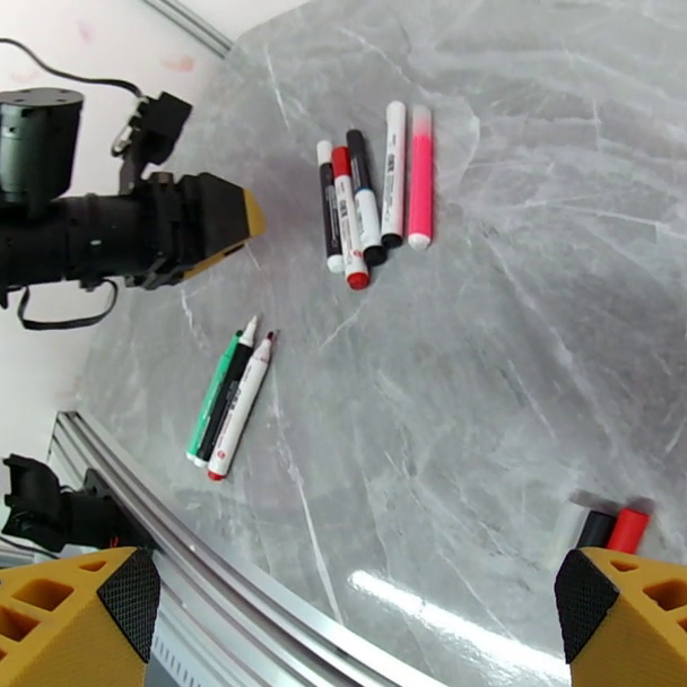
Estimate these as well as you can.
Question: If a cover slid in from the right edge of the image, would the green pen at [227, 356] be hidden after or before the small red cap at [359, 280]?
Answer: After.

Question: Would the green pen at [227, 356] be cut away before the middle if you cropped the photo bit by bit from its left side?
Answer: Yes.

